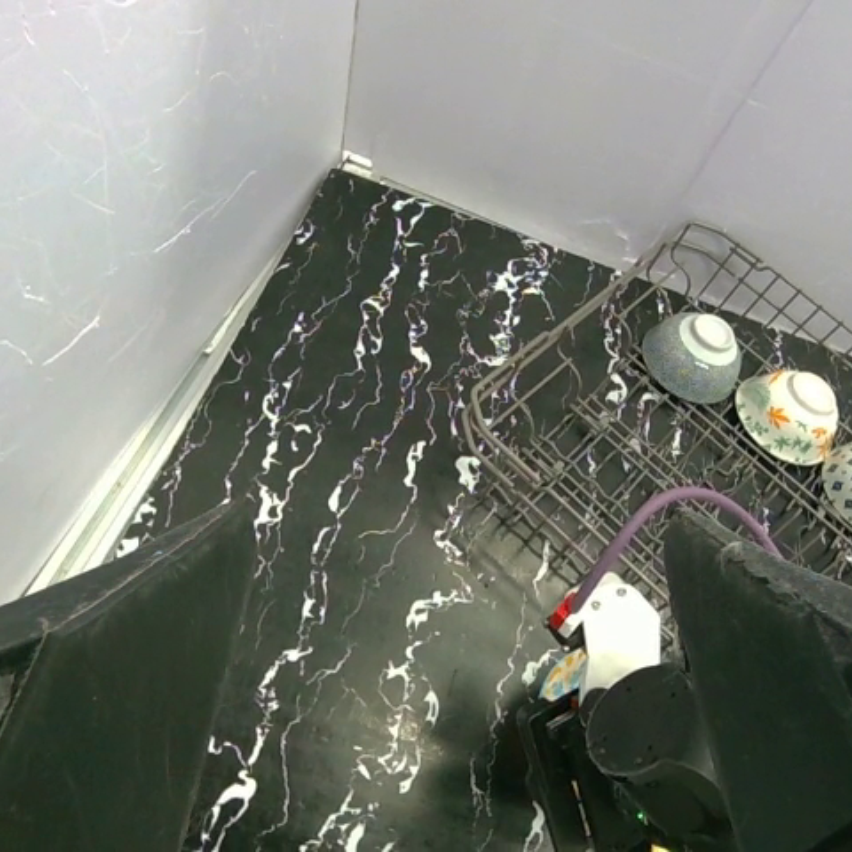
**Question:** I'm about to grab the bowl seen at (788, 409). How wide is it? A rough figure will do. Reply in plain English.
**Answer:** Around 100 mm across.

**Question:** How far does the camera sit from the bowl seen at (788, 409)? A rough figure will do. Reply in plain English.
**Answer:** Roughly 738 mm from the viewpoint.

